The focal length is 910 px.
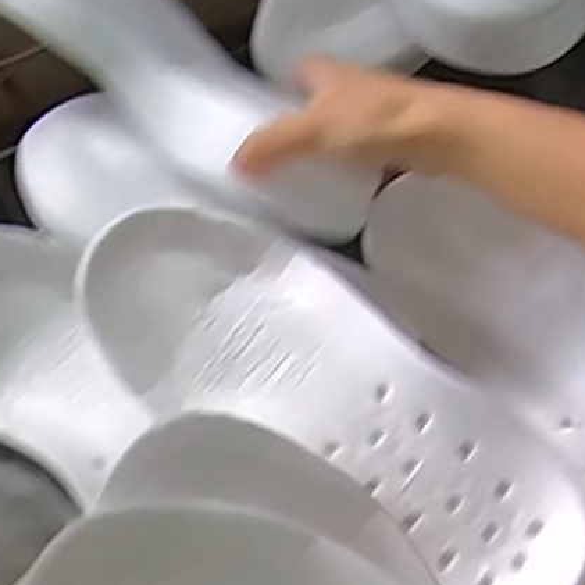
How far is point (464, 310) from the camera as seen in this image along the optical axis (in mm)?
537

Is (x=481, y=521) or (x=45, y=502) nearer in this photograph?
(x=481, y=521)

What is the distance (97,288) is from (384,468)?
17.6cm

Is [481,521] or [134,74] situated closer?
[481,521]

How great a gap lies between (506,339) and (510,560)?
13.5 centimetres

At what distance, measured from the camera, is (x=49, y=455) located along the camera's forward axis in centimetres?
50.8

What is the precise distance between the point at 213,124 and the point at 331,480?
0.26 m

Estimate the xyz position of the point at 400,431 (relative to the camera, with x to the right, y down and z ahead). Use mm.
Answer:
(55, 71, 463)

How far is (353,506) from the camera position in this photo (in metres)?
0.33

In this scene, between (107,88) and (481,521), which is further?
(107,88)

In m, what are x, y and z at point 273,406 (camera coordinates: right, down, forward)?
(-0.010, 0.059, 0.473)

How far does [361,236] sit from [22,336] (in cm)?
21.1

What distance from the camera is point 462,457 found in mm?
459

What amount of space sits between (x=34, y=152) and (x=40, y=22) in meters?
0.08

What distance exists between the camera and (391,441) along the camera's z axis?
1.517 ft

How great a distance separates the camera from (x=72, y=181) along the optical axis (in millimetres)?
552

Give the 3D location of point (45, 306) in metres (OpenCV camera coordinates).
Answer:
(-0.148, 0.008, 0.543)

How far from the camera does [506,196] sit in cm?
42.2

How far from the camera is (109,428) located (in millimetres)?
516

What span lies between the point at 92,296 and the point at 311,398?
0.13 meters

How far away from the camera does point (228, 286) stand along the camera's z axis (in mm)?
498
